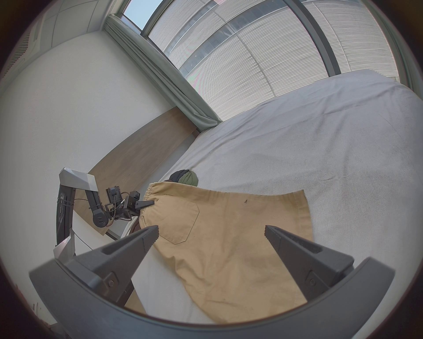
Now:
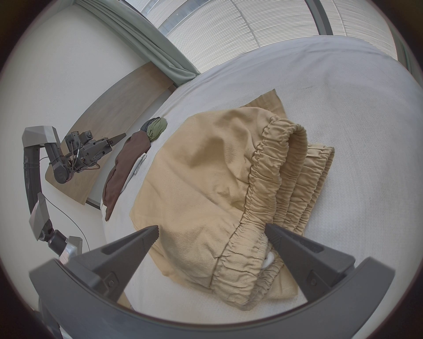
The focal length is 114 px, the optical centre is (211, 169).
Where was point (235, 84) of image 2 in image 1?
[265, 156]
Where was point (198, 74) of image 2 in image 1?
[220, 122]
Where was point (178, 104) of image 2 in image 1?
[206, 158]
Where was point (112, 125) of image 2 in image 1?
[140, 165]
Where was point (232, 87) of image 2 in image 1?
[262, 159]
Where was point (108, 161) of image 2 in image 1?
hidden
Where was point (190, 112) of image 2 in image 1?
[224, 179]
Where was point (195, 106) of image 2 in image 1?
[228, 172]
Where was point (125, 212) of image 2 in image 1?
[161, 265]
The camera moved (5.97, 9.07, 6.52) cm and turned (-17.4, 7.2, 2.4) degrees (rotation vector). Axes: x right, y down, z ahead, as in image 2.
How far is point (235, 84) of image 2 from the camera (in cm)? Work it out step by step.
Match in image 1: (265, 156)
Lens distortion: too large to triangulate
Depth by eye ~ 28.6 cm
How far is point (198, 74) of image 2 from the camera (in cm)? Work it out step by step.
Match in image 1: (220, 122)
Lens distortion: too large to triangulate
Depth by eye ~ 100.2 cm
